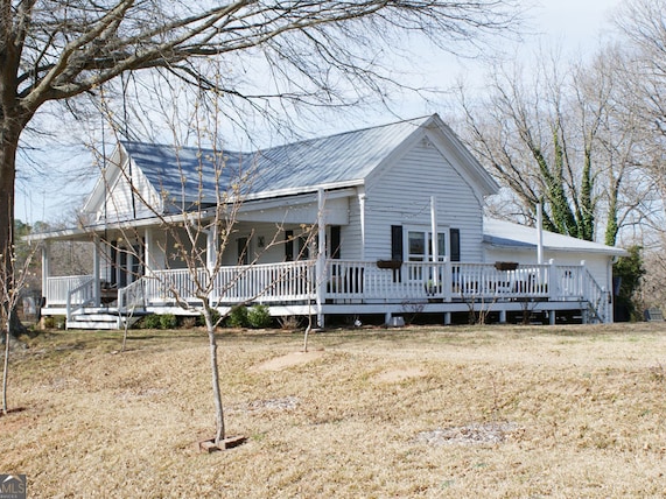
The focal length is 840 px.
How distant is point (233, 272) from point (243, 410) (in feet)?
36.3

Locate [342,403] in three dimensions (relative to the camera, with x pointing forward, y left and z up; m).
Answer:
(10.29, -0.11, -1.88)

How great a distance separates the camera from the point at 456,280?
2286cm

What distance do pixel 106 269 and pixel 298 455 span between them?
85.0 ft

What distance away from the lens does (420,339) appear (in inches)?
666

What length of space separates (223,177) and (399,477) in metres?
22.2

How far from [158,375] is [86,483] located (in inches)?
201

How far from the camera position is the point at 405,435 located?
8569mm

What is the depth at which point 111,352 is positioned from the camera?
17132mm

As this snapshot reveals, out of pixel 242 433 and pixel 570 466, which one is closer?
pixel 570 466

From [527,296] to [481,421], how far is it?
15144mm

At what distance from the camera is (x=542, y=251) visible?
90.4ft

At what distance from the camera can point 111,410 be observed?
11.7m

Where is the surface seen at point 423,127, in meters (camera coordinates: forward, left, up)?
(24.81, -2.67, 3.58)

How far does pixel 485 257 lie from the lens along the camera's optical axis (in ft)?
88.5

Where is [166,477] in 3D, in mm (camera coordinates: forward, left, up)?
(8337, 1649, -2254)

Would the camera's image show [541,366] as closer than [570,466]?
No

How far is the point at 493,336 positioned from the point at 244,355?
5616 mm

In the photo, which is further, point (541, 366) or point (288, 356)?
point (288, 356)

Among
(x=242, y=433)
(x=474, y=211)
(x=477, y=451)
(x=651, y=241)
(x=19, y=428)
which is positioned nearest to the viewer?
(x=477, y=451)

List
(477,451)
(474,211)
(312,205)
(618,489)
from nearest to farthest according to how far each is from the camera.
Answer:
1. (618,489)
2. (477,451)
3. (312,205)
4. (474,211)

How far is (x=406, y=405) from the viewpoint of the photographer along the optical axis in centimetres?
983

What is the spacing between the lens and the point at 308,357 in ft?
43.4
